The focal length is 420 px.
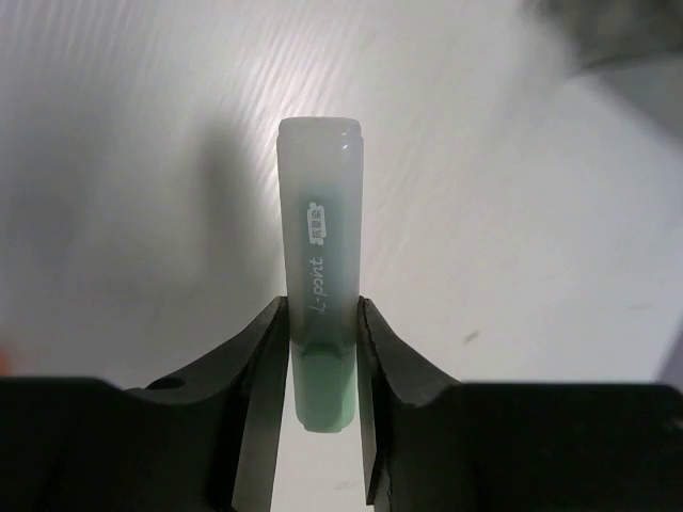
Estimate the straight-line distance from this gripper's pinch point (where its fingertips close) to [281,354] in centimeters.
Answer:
3.4

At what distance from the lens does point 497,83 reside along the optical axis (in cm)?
22.8

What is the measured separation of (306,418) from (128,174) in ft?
0.41

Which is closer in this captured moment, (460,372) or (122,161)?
(122,161)

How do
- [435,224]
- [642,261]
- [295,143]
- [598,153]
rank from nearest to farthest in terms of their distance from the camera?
[295,143]
[435,224]
[598,153]
[642,261]

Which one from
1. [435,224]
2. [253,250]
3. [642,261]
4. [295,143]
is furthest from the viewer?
[642,261]

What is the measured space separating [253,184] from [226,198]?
1.4cm

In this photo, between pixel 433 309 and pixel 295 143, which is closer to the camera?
pixel 295 143

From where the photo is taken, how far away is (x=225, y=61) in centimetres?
17.8

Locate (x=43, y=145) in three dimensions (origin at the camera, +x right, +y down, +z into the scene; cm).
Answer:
(-11.8, -4.6, 16.4)

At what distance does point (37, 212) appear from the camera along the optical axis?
0.17 meters

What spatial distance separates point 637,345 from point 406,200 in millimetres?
258

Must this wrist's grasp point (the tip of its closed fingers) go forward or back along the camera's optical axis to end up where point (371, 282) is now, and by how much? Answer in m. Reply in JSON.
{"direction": "forward", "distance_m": 0.085}

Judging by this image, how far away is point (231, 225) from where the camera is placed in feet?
0.65

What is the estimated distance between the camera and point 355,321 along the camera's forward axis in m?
0.14

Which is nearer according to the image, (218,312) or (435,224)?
(218,312)

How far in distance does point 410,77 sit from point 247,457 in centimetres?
19.2

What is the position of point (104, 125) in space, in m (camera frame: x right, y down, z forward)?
(-0.097, -0.056, 0.169)

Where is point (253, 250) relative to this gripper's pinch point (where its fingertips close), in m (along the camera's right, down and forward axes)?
(-0.037, -0.023, 0.056)

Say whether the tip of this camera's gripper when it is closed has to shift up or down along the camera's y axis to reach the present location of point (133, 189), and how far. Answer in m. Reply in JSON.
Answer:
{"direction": "up", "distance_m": 0.048}

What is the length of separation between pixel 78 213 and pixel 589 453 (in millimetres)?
196

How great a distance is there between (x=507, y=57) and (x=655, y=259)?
20.9 cm

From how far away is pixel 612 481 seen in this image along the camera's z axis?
0.03 meters

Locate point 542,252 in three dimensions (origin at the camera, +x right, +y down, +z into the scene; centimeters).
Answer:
(13.2, -0.7, 27.4)

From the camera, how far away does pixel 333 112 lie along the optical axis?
201mm

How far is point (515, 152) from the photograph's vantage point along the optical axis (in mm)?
244

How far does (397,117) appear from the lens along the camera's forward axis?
0.21 m
